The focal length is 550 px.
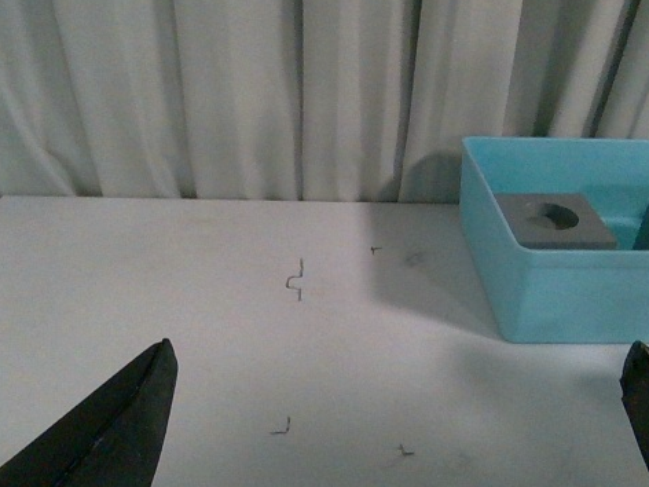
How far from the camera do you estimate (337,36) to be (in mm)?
557

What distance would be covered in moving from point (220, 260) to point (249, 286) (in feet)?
0.186

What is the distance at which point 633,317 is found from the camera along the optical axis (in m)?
0.455

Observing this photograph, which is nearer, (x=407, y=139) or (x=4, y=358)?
(x=4, y=358)

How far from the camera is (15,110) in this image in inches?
24.26

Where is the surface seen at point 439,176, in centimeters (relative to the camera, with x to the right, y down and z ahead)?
(13.9, -8.1, 66.1)

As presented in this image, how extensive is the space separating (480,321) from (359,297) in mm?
116

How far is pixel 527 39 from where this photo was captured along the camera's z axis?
0.578 meters

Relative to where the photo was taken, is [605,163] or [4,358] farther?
[605,163]

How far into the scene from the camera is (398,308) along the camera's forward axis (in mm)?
521

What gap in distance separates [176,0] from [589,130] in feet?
1.585

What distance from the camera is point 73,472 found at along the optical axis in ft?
0.229

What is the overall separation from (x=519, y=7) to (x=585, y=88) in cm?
12.6

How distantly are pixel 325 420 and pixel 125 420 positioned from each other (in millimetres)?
350

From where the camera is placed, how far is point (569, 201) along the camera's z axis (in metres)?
0.516

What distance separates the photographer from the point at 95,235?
0.622 m

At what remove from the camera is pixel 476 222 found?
55.2 centimetres

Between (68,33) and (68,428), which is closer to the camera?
(68,428)

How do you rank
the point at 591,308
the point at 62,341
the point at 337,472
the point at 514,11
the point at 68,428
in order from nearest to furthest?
the point at 68,428, the point at 337,472, the point at 591,308, the point at 62,341, the point at 514,11

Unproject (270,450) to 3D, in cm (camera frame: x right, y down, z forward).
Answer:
(-3.8, 14.7, 39.2)

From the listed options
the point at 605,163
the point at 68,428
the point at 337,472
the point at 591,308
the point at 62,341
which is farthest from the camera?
the point at 605,163

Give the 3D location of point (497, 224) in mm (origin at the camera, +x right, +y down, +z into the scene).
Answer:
(152, -16, 478)

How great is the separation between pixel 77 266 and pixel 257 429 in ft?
0.953
